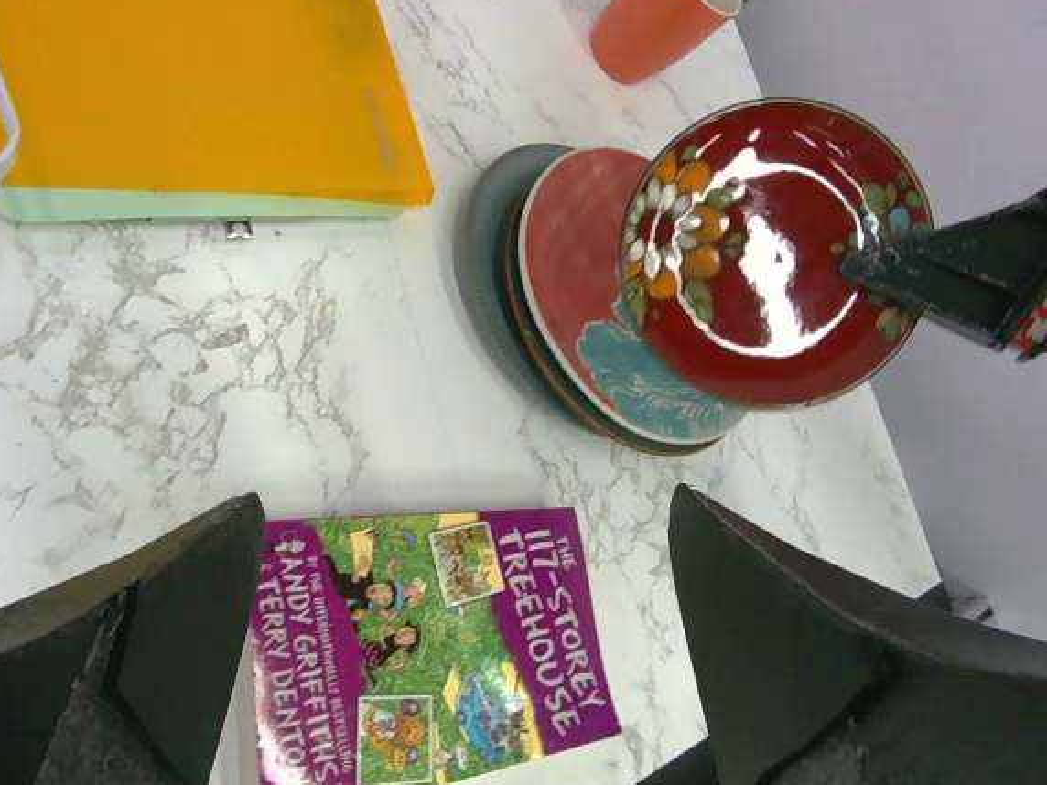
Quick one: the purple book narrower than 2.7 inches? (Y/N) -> N.
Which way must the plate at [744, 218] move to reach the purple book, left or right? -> Left.
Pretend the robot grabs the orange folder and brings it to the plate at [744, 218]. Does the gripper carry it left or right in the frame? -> Right.
